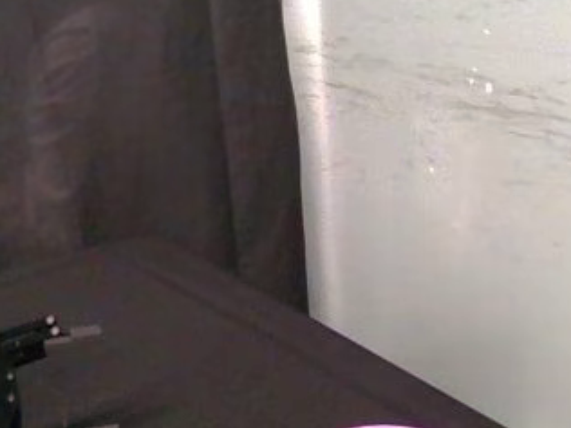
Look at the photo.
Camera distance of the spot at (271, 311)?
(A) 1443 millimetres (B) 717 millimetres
(B) 717 millimetres
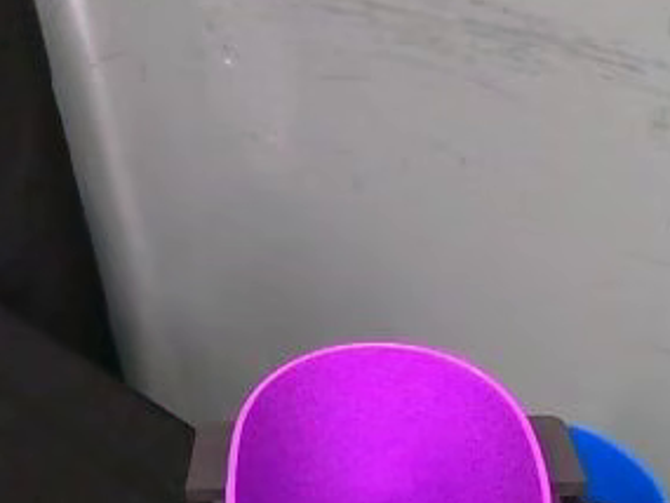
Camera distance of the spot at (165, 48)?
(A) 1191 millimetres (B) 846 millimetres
(B) 846 millimetres
